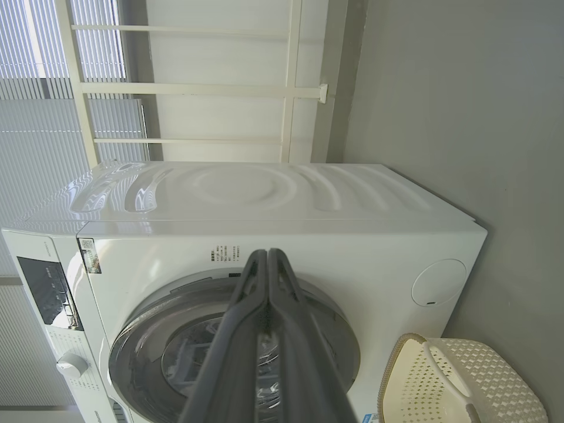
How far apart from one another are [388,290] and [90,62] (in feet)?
3.967

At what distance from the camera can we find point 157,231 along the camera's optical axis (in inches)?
16.51

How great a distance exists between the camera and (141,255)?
41.8 cm

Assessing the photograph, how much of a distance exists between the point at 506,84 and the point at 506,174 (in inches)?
5.87

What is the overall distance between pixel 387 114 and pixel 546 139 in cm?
50.2

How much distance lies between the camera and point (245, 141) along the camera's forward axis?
1.176 meters

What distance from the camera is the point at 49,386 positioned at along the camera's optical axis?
1648 mm

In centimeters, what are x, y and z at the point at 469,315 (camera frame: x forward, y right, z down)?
(57.4, 36.2, 20.2)

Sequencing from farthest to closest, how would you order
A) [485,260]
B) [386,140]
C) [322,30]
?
[322,30] > [386,140] > [485,260]

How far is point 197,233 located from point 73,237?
175 millimetres

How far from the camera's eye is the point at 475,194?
557 millimetres

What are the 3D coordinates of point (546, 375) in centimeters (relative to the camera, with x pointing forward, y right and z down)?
(42.0, 37.9, 23.5)

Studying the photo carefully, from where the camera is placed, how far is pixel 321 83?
114.9 cm

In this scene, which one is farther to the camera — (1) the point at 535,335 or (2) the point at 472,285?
(2) the point at 472,285

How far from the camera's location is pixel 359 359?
54.9 cm

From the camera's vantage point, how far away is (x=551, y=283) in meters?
0.425

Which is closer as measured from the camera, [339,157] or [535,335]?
[535,335]

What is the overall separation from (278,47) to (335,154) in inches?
17.97

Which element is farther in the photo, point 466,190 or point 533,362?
point 466,190

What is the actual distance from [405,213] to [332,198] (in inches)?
5.13

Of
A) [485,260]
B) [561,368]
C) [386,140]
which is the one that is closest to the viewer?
[561,368]

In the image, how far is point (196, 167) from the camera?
0.643 metres

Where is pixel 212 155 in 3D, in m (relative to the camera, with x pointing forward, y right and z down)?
(1.193, -0.288, -0.233)
